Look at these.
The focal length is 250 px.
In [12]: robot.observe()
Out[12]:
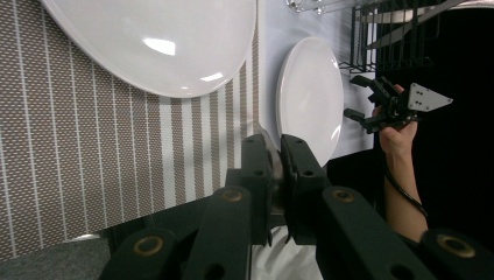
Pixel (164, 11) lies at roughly twenty-two centimetres from the camera.
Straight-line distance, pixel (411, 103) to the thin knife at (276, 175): forty-nine centimetres.
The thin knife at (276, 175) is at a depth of nine centimetres.
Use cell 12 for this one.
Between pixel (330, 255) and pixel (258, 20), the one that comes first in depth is pixel (330, 255).
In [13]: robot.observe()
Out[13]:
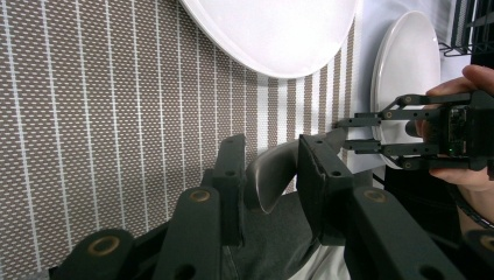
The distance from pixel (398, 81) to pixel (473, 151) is fifteen centimetres.
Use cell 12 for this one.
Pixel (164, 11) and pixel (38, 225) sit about nineteen centimetres from each other.
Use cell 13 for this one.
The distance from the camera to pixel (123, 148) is fourteen centimetres.
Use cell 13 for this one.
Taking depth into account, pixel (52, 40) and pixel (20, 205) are eight centimetres apart.
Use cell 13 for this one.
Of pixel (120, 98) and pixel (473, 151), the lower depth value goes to pixel (120, 98).
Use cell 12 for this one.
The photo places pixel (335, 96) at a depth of forty-six centimetres.
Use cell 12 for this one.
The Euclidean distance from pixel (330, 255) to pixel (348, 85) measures fifty-four centimetres.
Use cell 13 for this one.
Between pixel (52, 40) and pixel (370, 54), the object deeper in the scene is pixel (370, 54).
